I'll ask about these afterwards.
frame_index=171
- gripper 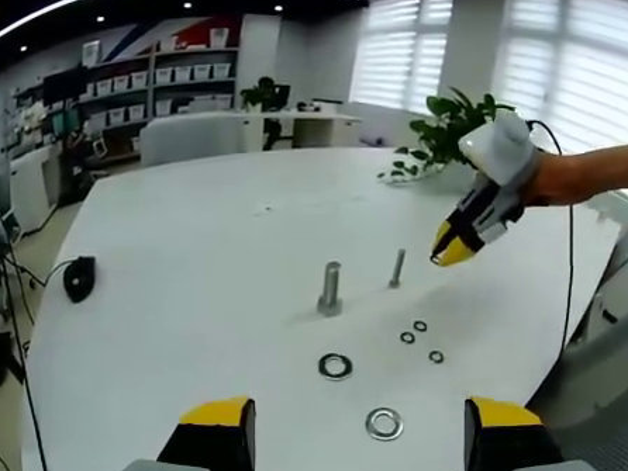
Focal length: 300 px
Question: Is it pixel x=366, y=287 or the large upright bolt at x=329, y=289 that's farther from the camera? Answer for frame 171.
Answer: pixel x=366, y=287

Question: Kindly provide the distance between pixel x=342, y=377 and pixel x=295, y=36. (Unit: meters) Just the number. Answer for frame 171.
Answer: 6.297

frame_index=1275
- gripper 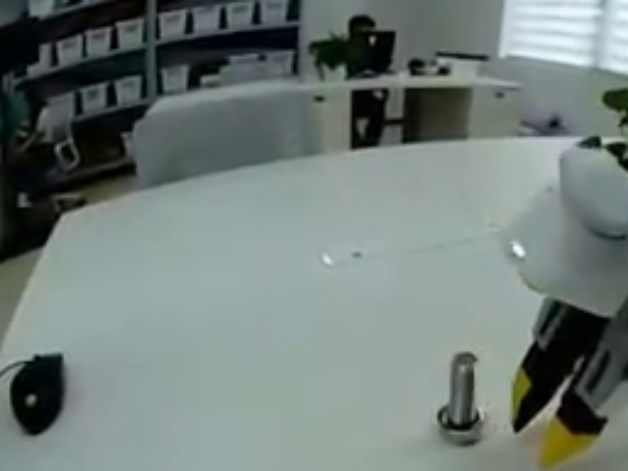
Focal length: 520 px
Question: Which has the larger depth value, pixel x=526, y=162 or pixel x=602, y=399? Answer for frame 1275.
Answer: pixel x=526, y=162

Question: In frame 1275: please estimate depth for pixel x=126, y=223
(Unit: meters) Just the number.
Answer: 0.940

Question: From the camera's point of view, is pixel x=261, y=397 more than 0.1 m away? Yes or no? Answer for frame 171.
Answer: yes

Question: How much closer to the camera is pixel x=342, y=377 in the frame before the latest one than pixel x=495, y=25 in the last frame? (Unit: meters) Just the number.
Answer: 4.242

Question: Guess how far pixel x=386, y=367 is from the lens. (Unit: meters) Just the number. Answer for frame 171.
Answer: 0.286

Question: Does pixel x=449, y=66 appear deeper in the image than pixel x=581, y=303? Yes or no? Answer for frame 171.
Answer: yes

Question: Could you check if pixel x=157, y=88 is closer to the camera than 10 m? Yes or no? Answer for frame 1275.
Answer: yes

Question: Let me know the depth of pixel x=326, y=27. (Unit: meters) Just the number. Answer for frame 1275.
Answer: 5.434

